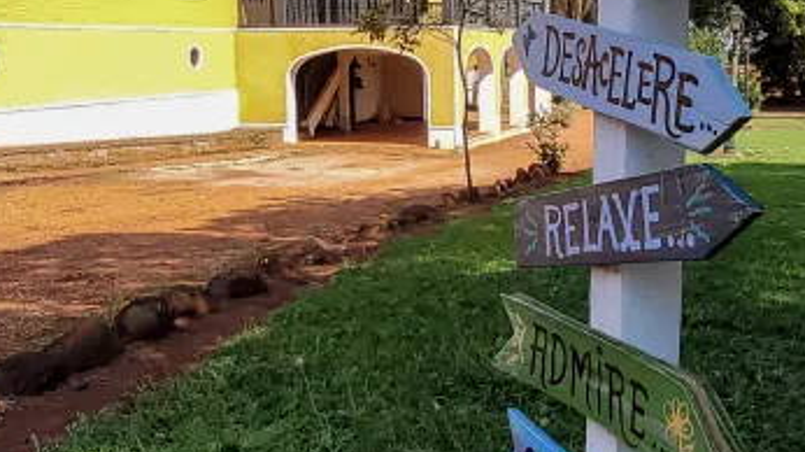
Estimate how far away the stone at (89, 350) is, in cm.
461.5
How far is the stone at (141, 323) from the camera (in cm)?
508.2
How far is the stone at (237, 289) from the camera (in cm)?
591.4
